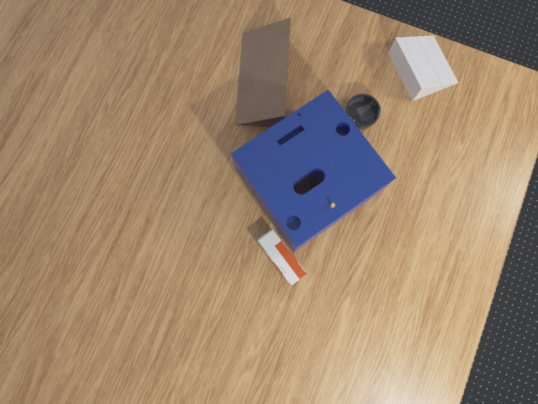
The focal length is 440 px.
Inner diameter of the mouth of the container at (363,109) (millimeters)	46
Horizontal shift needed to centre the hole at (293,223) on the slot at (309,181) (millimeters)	59
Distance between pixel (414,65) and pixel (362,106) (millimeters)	94
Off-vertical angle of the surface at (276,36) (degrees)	57
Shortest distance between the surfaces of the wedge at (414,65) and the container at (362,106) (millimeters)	58
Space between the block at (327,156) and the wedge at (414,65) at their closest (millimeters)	125
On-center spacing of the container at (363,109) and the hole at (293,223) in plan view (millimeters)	208
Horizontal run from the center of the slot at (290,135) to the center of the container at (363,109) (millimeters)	126
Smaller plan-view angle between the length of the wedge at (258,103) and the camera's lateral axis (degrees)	86
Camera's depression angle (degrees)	79
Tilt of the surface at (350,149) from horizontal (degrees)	0
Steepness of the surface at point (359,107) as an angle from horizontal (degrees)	1
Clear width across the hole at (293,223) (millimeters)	19
